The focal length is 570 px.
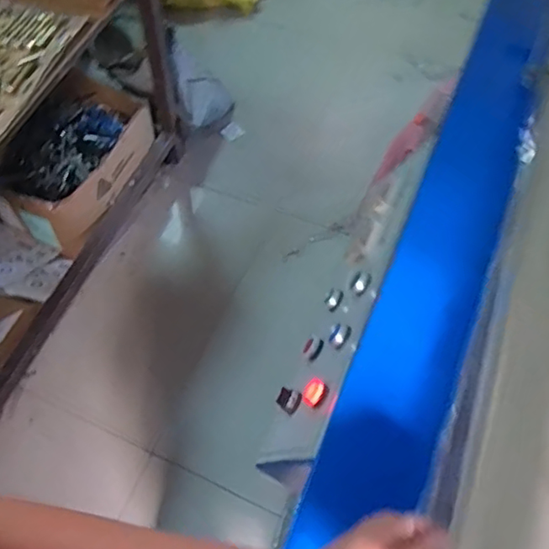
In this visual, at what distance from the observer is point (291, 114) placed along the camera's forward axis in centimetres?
213.8

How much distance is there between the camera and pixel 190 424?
62.17 inches

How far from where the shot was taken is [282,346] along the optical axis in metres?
1.66

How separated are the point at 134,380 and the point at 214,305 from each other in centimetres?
32.7

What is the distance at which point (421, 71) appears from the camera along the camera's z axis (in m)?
2.17

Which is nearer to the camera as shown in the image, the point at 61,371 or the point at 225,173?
the point at 61,371

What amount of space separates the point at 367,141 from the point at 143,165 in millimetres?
803

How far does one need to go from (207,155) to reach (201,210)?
23.3 cm

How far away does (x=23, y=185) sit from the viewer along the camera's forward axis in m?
1.62

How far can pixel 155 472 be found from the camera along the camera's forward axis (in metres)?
1.47

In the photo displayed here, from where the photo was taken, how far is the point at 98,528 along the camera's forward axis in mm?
374

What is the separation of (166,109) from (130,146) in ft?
0.62

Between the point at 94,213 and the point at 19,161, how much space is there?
0.993ft

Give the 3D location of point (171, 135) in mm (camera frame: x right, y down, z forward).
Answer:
(-342, -458, 1869)

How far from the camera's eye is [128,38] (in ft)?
6.27

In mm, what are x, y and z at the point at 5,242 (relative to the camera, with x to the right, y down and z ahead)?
(-821, -97, 1663)

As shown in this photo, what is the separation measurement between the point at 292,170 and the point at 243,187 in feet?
0.58

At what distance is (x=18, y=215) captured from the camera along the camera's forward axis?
1.62 metres

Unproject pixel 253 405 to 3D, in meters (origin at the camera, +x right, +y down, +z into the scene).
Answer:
(-0.061, 0.364, 1.599)

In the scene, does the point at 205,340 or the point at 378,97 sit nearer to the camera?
the point at 205,340

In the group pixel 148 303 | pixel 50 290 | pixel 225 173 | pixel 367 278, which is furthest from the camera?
pixel 225 173

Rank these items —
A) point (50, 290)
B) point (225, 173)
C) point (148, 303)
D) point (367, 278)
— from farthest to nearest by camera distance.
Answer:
1. point (225, 173)
2. point (148, 303)
3. point (50, 290)
4. point (367, 278)

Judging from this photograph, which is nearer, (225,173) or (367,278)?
(367,278)
